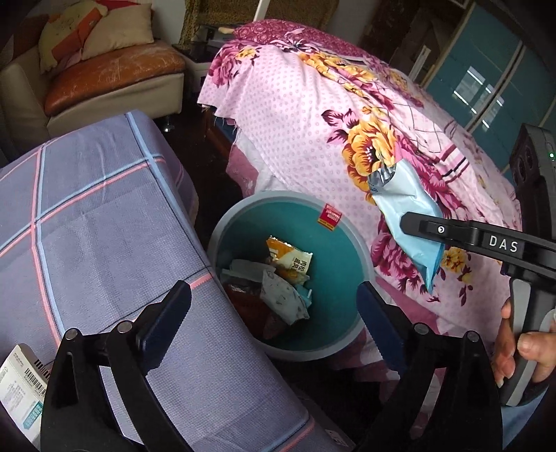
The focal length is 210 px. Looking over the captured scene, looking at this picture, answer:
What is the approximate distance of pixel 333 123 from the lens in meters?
0.290

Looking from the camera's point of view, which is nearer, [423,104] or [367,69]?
[367,69]

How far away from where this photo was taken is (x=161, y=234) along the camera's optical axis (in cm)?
17.5

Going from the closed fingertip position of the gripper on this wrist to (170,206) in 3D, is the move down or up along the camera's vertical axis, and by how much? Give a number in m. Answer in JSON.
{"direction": "up", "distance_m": 0.054}

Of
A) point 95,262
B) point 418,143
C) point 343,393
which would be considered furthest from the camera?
point 343,393

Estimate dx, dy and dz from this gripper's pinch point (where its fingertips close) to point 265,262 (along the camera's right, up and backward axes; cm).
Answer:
(-1.2, -3.7, -29.0)

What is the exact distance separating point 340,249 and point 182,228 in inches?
10.05

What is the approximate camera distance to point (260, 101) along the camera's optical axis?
0.369 meters

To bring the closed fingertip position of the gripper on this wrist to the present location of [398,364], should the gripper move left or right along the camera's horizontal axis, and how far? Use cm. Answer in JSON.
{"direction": "right", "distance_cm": 4.9}

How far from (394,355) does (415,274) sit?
9.94 inches

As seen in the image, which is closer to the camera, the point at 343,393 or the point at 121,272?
the point at 121,272

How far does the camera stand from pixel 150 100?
2.227 ft

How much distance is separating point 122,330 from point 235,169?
54.3cm

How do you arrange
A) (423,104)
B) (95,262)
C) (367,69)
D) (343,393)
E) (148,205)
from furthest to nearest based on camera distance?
(423,104)
(367,69)
(343,393)
(148,205)
(95,262)

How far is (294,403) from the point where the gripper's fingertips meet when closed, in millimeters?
114

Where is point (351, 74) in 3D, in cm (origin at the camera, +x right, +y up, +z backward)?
(17.5, 33.1, -35.8)

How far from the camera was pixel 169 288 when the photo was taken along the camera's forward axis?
6.09 inches

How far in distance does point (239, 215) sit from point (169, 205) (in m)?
0.109

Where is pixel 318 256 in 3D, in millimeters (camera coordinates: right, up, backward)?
(86, -57, -388)

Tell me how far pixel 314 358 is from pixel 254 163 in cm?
40.7

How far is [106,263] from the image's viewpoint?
5.70 inches

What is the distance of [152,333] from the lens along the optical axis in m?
0.066

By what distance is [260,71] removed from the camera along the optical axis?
1.119 ft

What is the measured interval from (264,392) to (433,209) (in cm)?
19.9

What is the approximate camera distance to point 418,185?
138mm

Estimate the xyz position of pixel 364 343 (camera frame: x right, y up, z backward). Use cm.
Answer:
(19.3, -24.4, -36.6)

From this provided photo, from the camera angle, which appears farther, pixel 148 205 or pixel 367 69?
pixel 367 69
